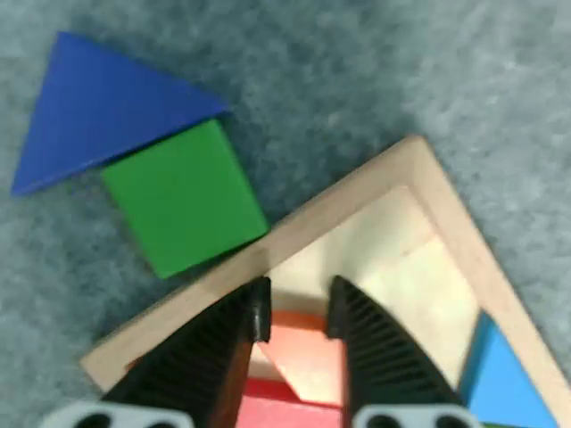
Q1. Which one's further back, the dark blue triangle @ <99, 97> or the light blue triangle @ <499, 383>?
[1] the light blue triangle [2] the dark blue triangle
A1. [1] the light blue triangle

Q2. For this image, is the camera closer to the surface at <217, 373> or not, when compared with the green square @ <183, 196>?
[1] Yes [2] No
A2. [1] Yes

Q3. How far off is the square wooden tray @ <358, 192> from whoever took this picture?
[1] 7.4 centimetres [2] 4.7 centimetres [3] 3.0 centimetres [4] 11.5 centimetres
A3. [4] 11.5 centimetres

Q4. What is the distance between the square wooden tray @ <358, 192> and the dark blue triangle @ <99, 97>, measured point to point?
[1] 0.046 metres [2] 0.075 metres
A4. [2] 0.075 metres

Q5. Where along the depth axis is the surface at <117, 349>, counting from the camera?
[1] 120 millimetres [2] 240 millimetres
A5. [1] 120 millimetres

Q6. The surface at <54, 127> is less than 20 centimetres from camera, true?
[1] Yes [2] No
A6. [1] Yes

